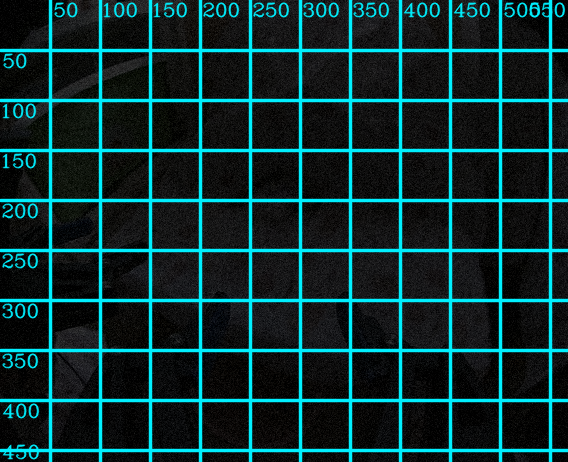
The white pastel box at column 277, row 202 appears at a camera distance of 28cm.
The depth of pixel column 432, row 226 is 27cm.
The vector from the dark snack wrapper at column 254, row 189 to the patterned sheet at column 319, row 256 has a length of 15cm.
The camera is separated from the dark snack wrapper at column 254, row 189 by 32cm.
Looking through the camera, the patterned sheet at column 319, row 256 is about 25cm away.
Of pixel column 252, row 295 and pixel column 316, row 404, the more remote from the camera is pixel column 316, row 404.
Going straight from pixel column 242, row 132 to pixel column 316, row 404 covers 46cm.
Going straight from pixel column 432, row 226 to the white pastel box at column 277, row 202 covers 23cm.
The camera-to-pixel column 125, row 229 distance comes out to 31cm.
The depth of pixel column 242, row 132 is 30cm.
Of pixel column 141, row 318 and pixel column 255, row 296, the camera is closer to pixel column 255, row 296.
